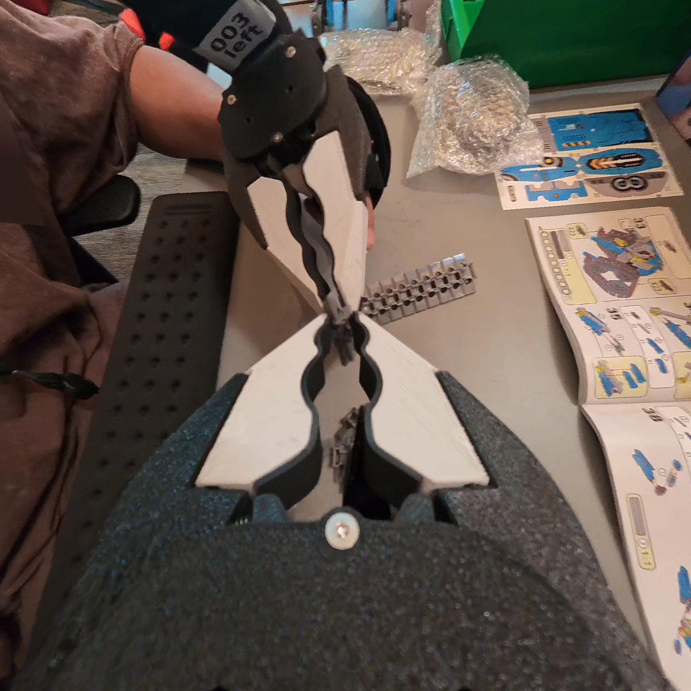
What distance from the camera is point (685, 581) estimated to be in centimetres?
19.1

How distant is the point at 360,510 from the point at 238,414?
181 mm

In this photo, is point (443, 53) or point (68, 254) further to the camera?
point (443, 53)

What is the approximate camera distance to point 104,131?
312 mm

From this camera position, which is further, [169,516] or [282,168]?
[282,168]

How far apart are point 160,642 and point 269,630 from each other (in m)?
0.01

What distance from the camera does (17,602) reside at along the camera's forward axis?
11.18 inches

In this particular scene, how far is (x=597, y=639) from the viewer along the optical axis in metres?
0.04

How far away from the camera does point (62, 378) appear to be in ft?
0.90

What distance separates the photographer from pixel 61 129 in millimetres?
282

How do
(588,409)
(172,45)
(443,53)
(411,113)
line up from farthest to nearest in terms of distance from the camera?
(172,45)
(443,53)
(411,113)
(588,409)

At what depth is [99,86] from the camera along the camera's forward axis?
0.29m

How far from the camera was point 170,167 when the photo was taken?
1346 mm

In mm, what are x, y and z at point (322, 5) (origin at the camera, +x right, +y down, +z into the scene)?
(-30, -446, 381)

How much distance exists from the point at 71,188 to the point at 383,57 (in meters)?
0.39

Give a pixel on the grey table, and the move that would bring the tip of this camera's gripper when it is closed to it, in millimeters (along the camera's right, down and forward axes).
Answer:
(467, 355), offset (108, 24, 103)

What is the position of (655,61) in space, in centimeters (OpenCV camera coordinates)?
(34.3, -31.4, 32.1)

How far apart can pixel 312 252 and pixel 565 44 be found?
1.248 ft
